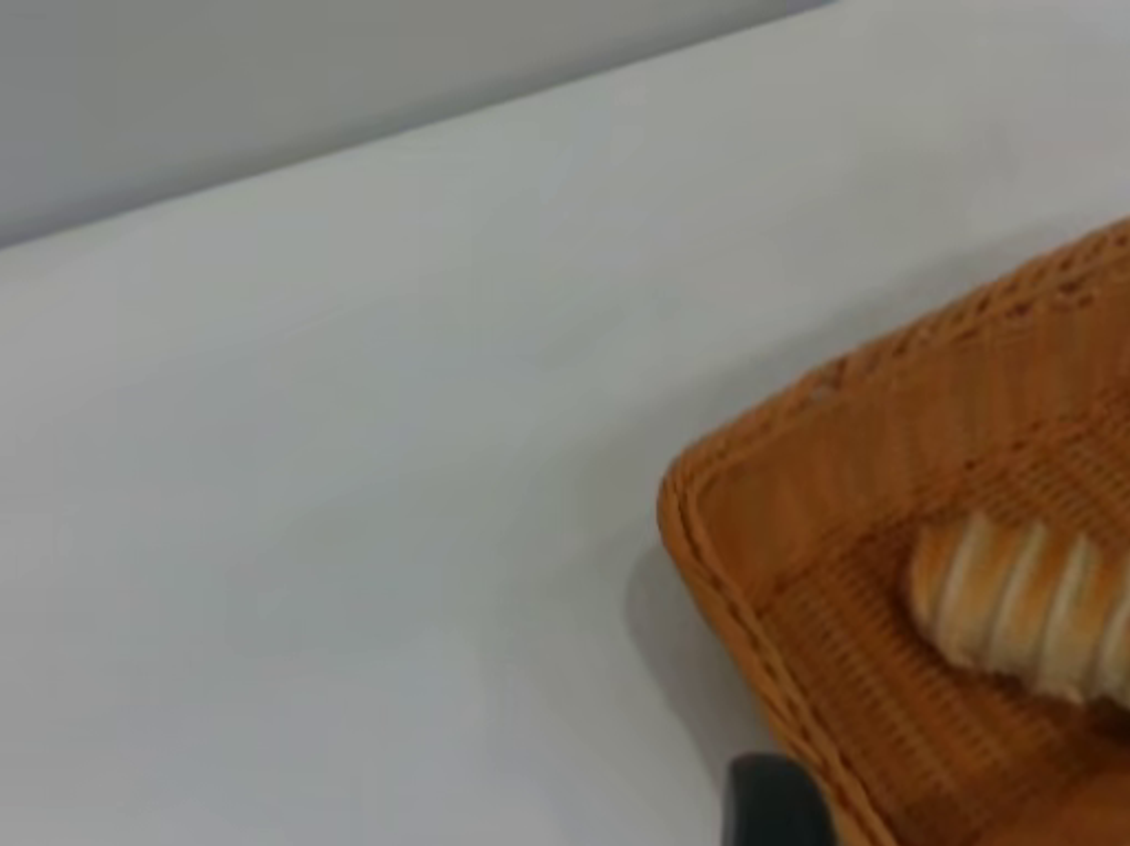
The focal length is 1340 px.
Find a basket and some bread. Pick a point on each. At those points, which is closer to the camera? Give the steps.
Basket: pixel (1071, 397), depth ~ 57.3 cm
Bread: pixel (1031, 604), depth ~ 49.1 cm
Compare the depths: 49.1 < 57.3
Answer: bread
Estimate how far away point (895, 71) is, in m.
0.70
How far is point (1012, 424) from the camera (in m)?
0.56
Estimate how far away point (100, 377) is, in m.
0.62
